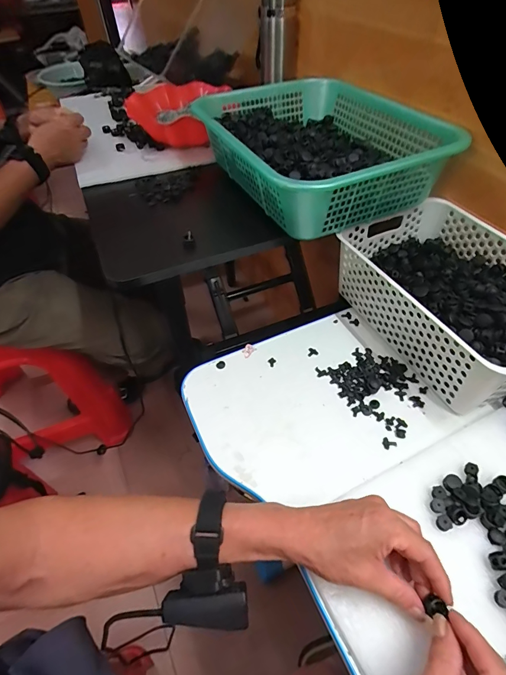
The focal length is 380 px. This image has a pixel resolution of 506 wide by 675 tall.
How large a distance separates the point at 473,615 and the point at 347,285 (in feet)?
1.35

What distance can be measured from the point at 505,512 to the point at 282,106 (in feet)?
2.40

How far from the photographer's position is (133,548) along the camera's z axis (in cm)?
31.3

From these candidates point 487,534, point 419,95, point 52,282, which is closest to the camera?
point 487,534

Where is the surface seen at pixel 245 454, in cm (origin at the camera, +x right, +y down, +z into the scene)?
(-0.9, 13.9, 44.7)

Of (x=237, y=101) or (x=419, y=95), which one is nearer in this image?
(x=419, y=95)

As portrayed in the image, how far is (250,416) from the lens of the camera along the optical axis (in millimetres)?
478

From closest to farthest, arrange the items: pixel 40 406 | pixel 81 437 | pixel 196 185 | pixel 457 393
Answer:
1. pixel 457 393
2. pixel 196 185
3. pixel 81 437
4. pixel 40 406

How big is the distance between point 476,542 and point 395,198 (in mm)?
427

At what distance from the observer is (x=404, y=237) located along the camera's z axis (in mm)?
623

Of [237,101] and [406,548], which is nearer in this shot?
[406,548]

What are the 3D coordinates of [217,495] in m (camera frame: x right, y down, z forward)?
(-0.033, 0.149, 0.355)

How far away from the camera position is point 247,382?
0.51 m

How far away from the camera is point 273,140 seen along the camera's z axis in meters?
0.57

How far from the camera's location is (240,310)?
1.56m

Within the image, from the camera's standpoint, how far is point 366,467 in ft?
1.40

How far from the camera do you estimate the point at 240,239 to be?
0.53 metres

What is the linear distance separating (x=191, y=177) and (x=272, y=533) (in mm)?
597

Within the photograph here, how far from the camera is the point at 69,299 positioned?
72.4 cm

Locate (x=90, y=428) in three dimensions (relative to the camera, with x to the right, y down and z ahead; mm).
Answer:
(-468, 263, 1084)

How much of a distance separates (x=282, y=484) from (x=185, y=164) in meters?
0.61

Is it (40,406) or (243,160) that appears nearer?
(243,160)

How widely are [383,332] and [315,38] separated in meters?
0.65
